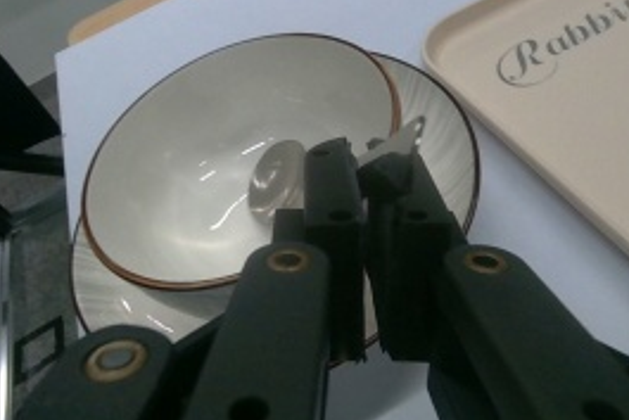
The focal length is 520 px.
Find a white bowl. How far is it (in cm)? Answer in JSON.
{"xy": [286, 86], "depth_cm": 22.0}
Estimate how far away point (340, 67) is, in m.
0.201
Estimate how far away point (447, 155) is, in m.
0.213
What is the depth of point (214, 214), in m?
0.231
